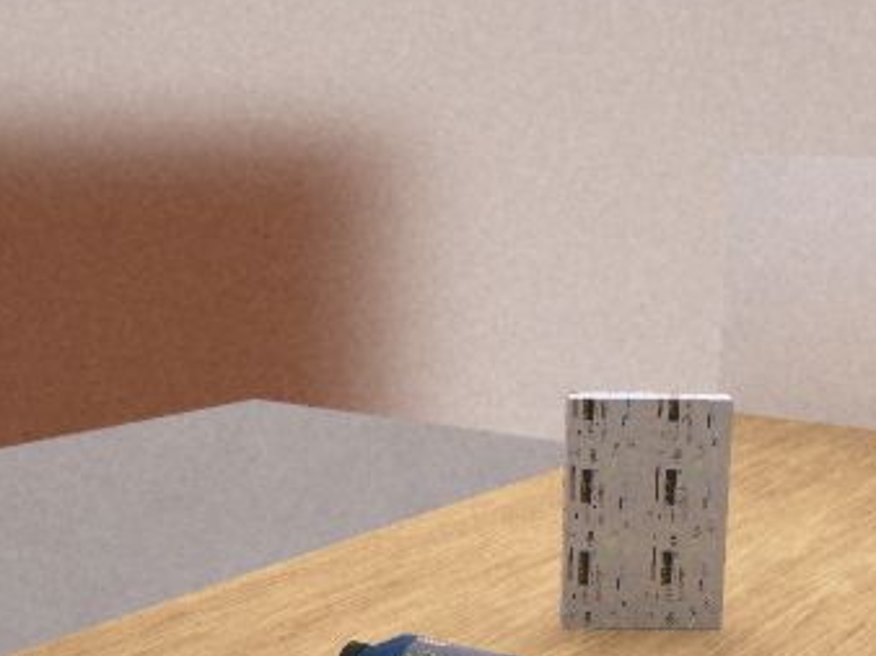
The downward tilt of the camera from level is 7 degrees.
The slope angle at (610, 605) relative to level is 90 degrees.
